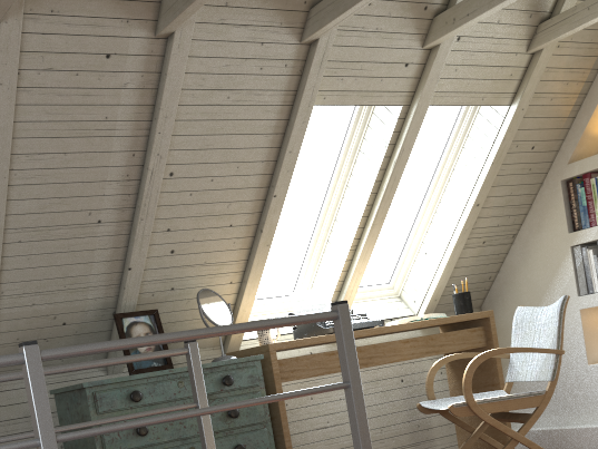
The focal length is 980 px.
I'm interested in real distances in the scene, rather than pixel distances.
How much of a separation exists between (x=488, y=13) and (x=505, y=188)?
1301 mm

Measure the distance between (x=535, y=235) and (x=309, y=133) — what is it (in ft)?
4.81

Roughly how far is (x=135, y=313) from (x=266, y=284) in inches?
41.7

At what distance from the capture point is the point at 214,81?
3.77 metres

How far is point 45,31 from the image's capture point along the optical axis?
332 cm

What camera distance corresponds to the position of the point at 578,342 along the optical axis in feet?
16.4

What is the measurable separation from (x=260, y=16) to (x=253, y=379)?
1.39m

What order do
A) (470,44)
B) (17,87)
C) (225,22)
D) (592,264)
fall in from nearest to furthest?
(17,87) → (225,22) → (470,44) → (592,264)

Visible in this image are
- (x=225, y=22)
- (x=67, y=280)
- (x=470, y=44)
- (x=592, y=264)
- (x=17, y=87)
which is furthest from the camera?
(x=592, y=264)

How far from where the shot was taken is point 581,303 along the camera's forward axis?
4.99 metres

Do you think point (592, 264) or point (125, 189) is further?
point (592, 264)

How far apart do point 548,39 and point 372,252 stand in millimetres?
1184

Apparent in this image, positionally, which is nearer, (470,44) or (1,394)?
(1,394)

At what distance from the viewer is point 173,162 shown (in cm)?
388

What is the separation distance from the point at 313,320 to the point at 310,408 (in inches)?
102

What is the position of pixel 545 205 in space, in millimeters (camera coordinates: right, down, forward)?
(1264, -90, 5179)

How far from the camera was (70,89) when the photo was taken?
3481 mm

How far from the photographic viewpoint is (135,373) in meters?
3.89

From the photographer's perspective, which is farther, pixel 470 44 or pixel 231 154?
pixel 470 44

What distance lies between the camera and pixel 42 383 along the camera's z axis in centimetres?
192

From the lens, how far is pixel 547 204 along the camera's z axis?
16.9 ft

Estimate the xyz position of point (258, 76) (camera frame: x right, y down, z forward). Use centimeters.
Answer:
(-15, -54, 386)

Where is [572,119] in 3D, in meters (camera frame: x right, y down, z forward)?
(1.33, -0.49, 5.00)
